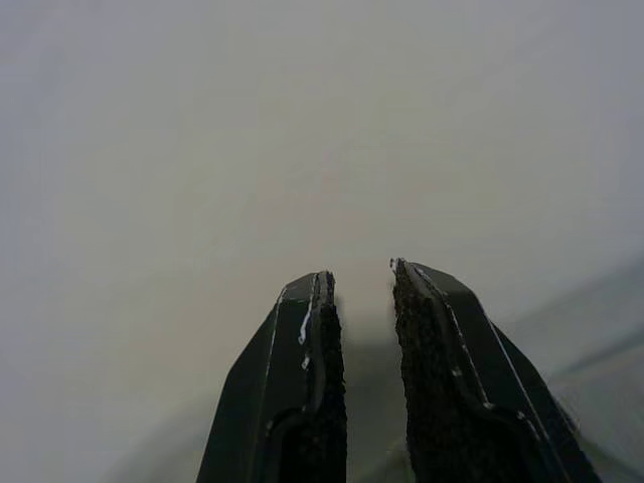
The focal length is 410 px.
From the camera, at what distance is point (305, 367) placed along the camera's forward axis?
0.216 ft

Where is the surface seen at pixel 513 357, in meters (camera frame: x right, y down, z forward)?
(0.030, 0.018, 0.065)

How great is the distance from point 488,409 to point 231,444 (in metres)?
0.037

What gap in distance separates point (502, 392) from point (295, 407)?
1.19 inches

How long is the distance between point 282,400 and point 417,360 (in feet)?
0.106

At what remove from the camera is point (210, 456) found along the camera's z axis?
5.7 centimetres

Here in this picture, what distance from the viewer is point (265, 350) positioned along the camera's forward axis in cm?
7.0

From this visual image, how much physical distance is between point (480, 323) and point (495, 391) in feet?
0.044

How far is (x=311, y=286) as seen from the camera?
8.8cm

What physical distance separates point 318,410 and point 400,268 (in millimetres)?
53

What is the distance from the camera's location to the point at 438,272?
9.1cm

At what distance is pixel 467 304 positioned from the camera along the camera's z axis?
0.074m

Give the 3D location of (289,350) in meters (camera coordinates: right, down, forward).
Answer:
(-0.006, 0.018, 0.069)

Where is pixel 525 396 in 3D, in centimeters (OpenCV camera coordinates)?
(2.9, 2.2, 5.9)

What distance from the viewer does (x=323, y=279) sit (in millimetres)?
94

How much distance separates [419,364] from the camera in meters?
0.080

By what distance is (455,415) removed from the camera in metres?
0.063
